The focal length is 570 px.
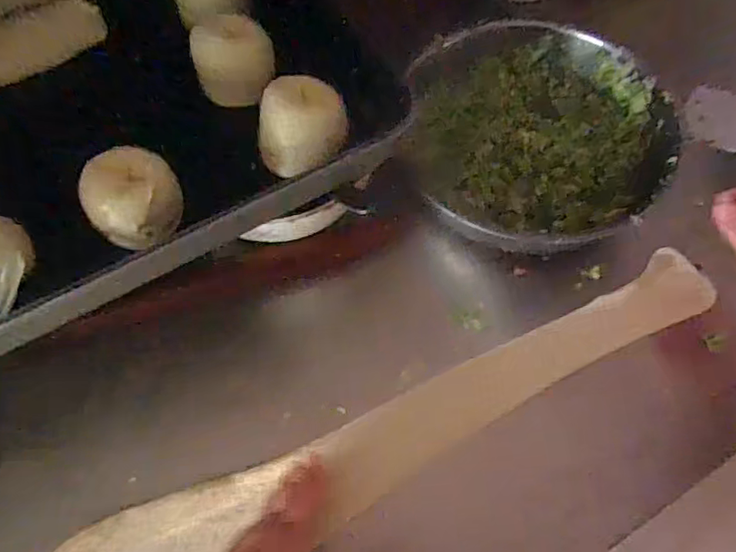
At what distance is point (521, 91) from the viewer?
54.7cm

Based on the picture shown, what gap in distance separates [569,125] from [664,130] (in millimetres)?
78

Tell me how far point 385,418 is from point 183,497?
15.4 centimetres

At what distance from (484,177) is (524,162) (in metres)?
0.04

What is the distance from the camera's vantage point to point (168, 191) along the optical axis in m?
0.36

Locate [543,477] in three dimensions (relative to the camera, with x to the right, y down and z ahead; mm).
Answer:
(143, 164, 465)

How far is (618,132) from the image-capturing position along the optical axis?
1.672 feet

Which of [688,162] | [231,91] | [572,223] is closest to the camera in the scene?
[231,91]

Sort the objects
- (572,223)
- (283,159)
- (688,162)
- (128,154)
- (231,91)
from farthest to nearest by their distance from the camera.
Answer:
(688,162) > (572,223) > (231,91) > (283,159) > (128,154)

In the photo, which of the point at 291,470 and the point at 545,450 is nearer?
the point at 291,470

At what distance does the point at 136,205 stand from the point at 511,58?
37.4 centimetres

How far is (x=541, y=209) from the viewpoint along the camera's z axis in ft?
1.64

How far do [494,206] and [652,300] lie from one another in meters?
0.15

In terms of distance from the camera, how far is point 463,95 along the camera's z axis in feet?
1.74

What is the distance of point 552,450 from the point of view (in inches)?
18.42

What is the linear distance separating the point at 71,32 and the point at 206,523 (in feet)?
1.50

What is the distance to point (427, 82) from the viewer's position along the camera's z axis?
0.52 meters

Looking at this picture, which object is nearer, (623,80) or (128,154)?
(128,154)

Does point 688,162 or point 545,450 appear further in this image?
point 688,162

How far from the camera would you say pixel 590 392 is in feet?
1.55

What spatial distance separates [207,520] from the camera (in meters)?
0.39

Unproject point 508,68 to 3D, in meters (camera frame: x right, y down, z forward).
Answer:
(0.134, -0.196, 0.539)

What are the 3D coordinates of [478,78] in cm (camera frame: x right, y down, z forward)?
(10.3, -18.4, 53.0)
